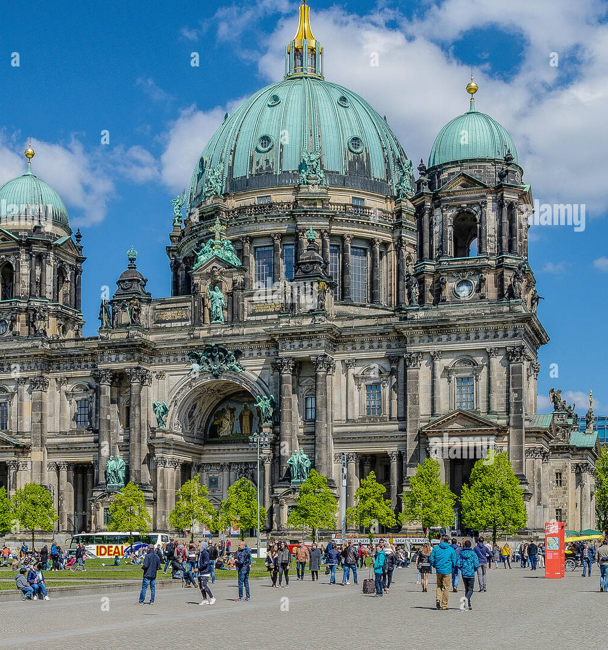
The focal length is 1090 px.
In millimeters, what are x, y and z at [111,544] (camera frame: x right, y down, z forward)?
(-13245, 15148, 75148)

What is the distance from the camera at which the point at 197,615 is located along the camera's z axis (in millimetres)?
30293

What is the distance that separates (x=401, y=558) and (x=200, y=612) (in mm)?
30894

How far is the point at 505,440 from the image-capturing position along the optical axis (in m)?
77.9

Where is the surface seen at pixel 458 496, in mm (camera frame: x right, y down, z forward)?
(11215, 12486, 79867)

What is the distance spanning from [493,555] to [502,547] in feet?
4.77

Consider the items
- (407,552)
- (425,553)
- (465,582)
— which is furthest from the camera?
(407,552)

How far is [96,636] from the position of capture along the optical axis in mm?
23761

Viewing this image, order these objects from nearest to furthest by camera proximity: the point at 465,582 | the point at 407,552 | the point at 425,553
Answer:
the point at 465,582 < the point at 425,553 < the point at 407,552

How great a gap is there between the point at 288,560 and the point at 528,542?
114ft

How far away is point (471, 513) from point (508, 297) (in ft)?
55.0

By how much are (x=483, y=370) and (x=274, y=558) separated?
3938cm

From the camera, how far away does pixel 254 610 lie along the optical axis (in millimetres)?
32663

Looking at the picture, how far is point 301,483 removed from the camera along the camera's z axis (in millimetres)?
79546

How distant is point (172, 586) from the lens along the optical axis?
4626 cm

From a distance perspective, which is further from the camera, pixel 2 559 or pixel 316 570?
pixel 2 559

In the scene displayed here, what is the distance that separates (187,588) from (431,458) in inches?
1424

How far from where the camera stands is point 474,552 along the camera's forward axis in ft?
111

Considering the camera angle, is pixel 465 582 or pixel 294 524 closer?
pixel 465 582

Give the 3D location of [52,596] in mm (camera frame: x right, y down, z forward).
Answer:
(-8849, 9571, 38449)

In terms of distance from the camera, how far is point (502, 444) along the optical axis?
77.8 meters

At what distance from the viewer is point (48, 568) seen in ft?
204

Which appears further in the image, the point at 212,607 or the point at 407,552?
the point at 407,552
